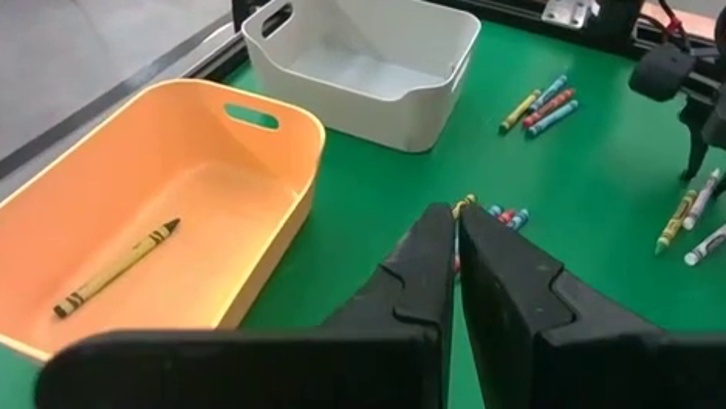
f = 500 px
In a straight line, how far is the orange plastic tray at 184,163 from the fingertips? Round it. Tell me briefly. 14 inches.
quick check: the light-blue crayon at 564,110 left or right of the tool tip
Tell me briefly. The light-blue crayon at 564,110? right.
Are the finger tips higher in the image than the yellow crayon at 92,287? Yes.
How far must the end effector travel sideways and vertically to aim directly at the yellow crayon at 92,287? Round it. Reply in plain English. 9 inches left and 6 inches down to line up with the yellow crayon at 92,287.
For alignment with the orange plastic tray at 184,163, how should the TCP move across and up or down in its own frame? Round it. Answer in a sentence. Aligning the claw with the orange plastic tray at 184,163 in the end effector's frame takes 8 inches left and 4 inches down.
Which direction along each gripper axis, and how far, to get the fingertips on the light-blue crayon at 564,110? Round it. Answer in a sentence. Using the gripper's own axes, the move from the fingertips to the light-blue crayon at 564,110 is 6 inches right, 4 inches down and 15 inches forward.
